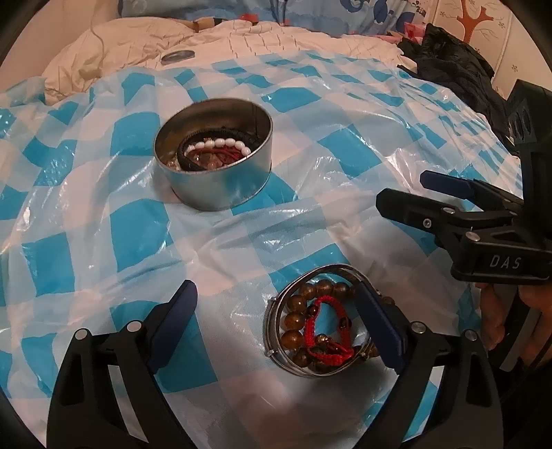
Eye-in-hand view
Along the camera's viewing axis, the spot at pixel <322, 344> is 10.0 cm out.
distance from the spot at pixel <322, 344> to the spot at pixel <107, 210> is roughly 18.9 cm
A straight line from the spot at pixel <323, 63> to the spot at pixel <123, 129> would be 43.8 cm long.
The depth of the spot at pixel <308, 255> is 14.6 cm.
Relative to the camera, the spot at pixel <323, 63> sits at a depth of 37.3 cm.
